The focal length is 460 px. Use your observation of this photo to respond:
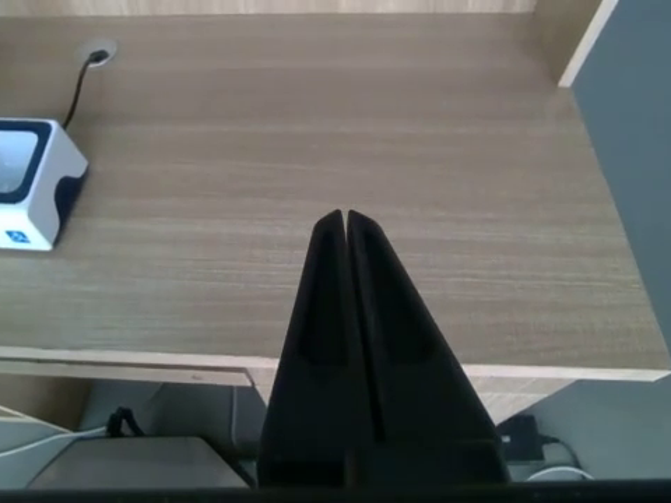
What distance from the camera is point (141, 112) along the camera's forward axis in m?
0.524

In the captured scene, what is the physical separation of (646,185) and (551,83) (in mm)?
1145

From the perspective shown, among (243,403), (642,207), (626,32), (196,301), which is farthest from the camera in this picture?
(626,32)

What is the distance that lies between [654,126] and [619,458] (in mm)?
1123

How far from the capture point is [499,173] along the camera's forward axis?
1.591ft

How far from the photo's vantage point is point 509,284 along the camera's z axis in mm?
419

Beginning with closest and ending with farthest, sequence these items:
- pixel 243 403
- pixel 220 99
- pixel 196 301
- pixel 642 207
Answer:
1. pixel 196 301
2. pixel 220 99
3. pixel 243 403
4. pixel 642 207

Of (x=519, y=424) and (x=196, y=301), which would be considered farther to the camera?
(x=519, y=424)

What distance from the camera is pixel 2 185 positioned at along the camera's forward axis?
0.389m

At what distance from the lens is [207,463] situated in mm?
877

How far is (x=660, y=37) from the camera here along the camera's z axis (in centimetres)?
186.6

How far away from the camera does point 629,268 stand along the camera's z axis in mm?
436

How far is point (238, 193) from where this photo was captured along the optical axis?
1.517 ft

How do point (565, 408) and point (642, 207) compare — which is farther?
point (642, 207)

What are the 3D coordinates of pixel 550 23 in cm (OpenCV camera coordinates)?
(25.3, -27.1, 56.0)

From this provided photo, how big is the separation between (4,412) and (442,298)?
94.9cm

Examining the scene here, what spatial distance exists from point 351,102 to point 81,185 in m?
0.310

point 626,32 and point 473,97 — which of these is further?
point 626,32

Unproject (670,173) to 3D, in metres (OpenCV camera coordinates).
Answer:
(1.037, -0.242, 1.495)

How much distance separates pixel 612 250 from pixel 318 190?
283 mm

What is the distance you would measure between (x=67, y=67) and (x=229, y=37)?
214 mm

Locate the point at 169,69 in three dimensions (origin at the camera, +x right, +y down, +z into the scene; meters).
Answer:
(-0.211, -0.232, 0.568)

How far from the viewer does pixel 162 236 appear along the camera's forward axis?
1.422 ft
